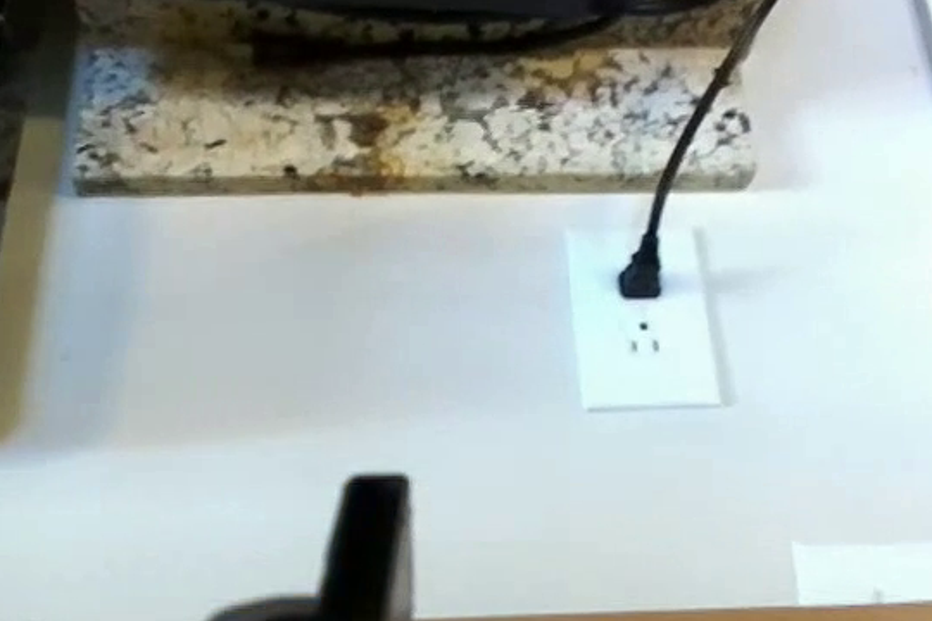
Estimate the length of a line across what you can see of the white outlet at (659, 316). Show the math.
Actual size: about 8.4 cm
Endpoints: (571, 323), (712, 312)
Size in the image = sqrt((712 - 571)^2 + (323 - 312)^2) = 141 px
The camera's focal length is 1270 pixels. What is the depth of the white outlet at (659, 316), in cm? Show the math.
Depth = focal length * actual size / size in the image = 1270 * 8.4 / 141 = 75.7 cm
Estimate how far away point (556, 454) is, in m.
0.698
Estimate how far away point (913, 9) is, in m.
0.870
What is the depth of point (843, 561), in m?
0.677
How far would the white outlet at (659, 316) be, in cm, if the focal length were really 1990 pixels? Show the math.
Depth = focal length * actual size / size in the image = 1990 * 8.4 / 141 = 118.6 cm
